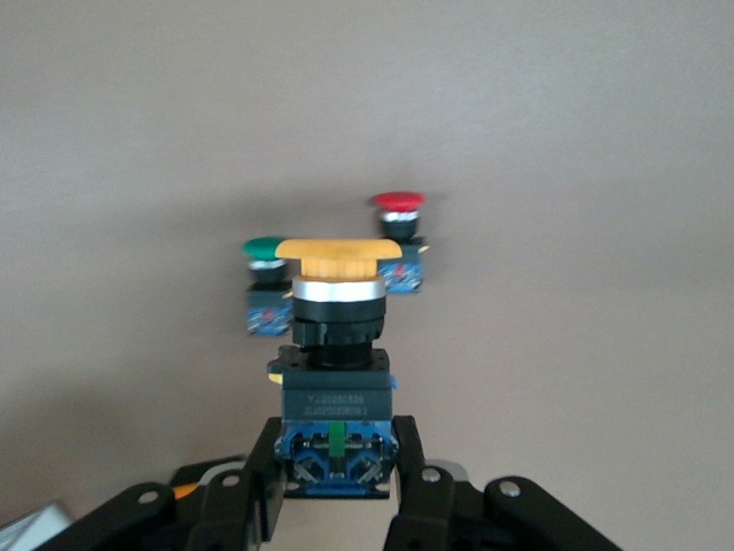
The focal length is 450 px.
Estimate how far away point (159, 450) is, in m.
0.442
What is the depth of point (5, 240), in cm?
38.5
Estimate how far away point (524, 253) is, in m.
0.375
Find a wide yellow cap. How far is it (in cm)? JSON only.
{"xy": [338, 257], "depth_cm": 13.9}
